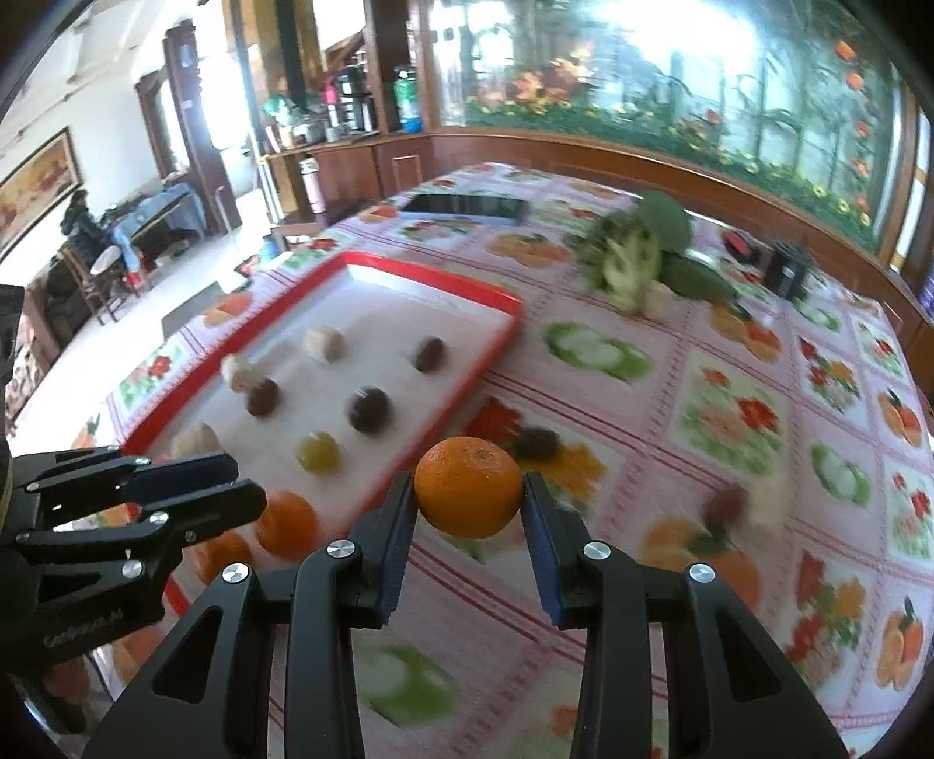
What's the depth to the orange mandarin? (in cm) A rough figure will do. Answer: 10 centimetres
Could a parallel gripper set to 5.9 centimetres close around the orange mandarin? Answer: yes
